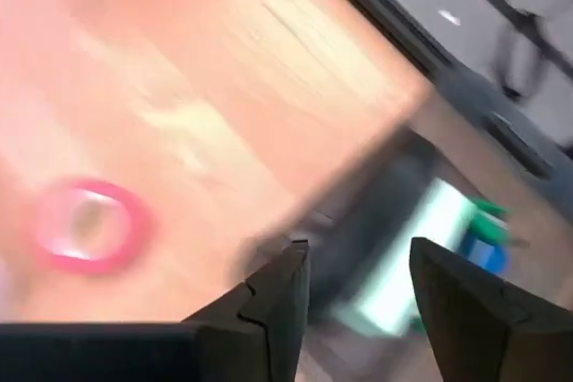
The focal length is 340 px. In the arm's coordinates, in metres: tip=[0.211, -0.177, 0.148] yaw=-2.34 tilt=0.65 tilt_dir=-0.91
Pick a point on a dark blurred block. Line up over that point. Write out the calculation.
Dark blurred block: pixel (372, 264)
Where the gripper would land: (327, 269)
Error right in the picture ≈ 0.028 m
Error up in the picture ≈ 0.003 m
Picture right, in the arm's axes = (cos(yaw), sin(yaw)) = (cos(-2.34), sin(-2.34)) = (-0.696, -0.718)
Picture up, in the arm's axes = (-sin(yaw), cos(yaw)) = (0.718, -0.696)
Move = error right · picture right + error up · picture up = 0.028 · (-0.696, -0.718) + 0.003 · (0.718, -0.696) = (-0.017, -0.022) m
Goal = tip + move = (0.211, -0.177) + (-0.017, -0.022) = (0.194, -0.199) m
Length of the move = √((-0.017)² + (-0.022)²) = 0.028 m
Lined up before moving (within 0.02 m)? 0.028 ≥ 0.02, so no
